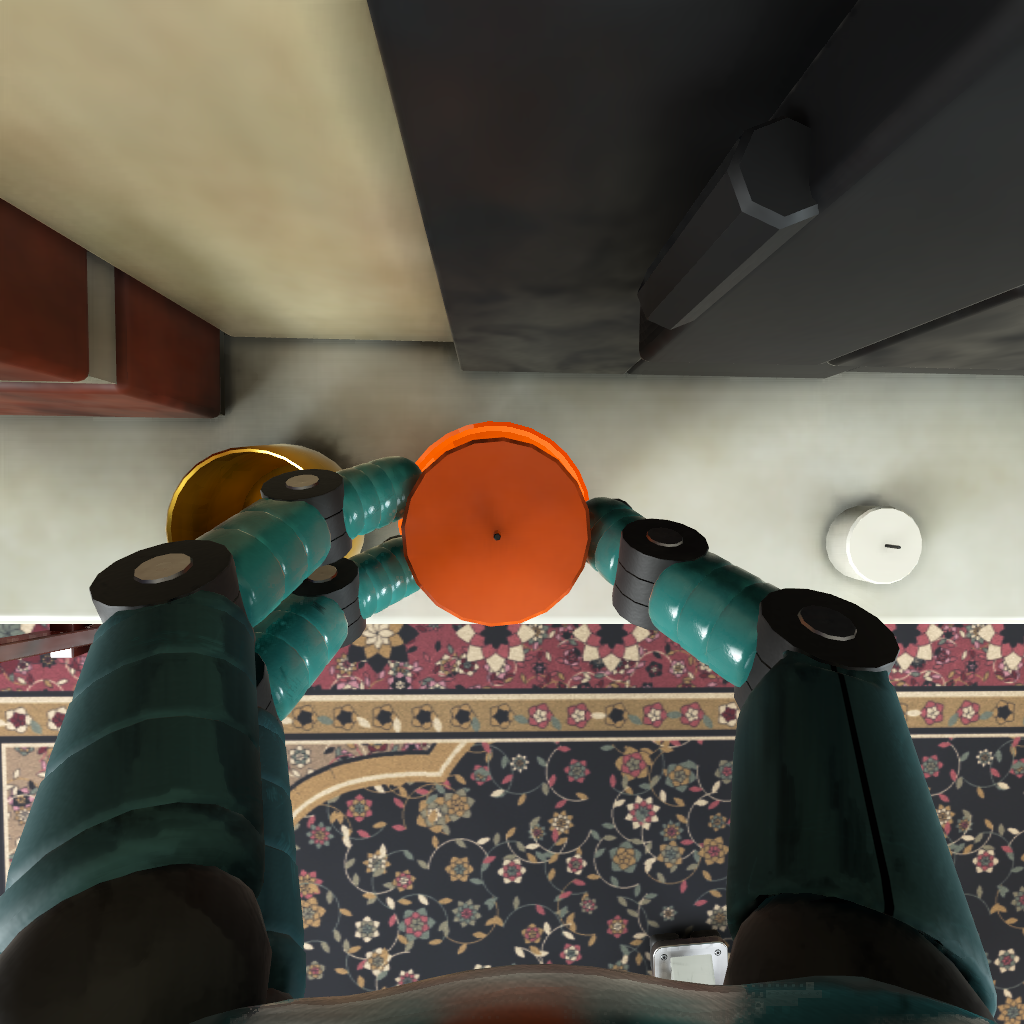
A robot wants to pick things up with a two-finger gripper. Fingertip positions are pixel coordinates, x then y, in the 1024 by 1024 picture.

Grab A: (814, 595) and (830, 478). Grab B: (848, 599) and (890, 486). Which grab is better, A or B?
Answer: B

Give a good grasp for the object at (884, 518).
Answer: [[857, 601], [876, 484]]

